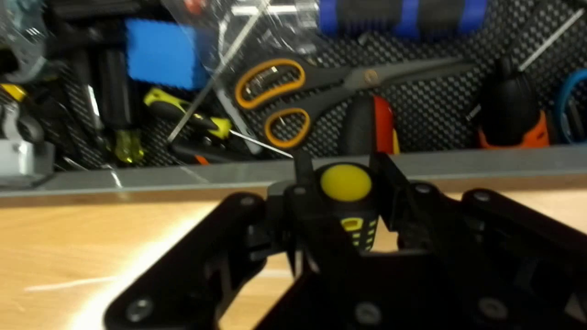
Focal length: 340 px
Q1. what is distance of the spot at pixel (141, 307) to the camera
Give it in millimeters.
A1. Roughly 75 millimeters

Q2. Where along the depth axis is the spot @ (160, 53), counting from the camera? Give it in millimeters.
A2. Roughly 300 millimeters

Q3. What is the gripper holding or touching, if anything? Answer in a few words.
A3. a black tool with a yellow end

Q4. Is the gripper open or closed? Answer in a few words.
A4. closed around an object

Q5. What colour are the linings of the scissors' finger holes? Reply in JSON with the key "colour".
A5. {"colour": "orange"}

